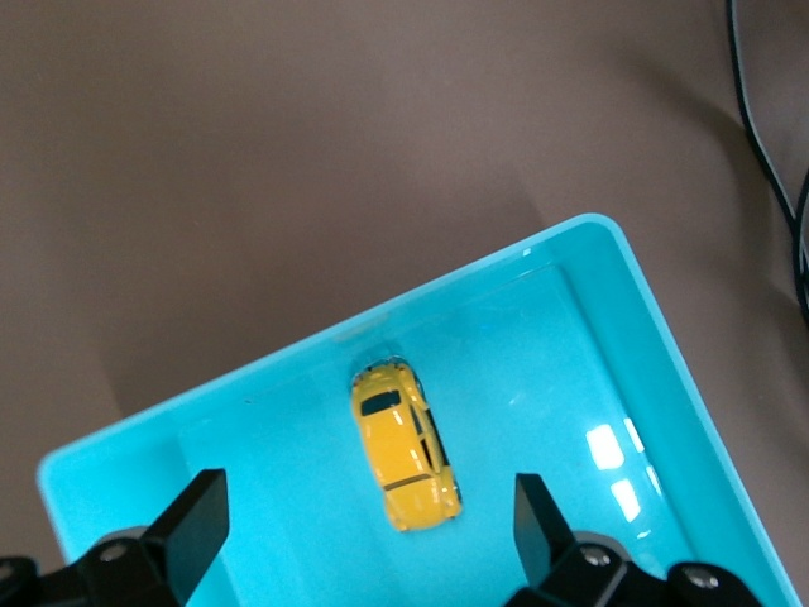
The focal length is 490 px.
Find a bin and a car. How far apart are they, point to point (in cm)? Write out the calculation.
Bin: pixel (657, 343), depth ≈ 21.6 cm
Car: pixel (405, 445), depth ≈ 29.6 cm
Difference across the image ≈ 13.2 cm
Depth difference = 29.6 - 21.6 = 8.0 cm
Straight-line distance = √(difference across the image² + depth difference²) = √(13.2² + 8.0²) = 15.4 cm
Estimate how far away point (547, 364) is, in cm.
31.5
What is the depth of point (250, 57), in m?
0.35
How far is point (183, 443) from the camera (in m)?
0.36
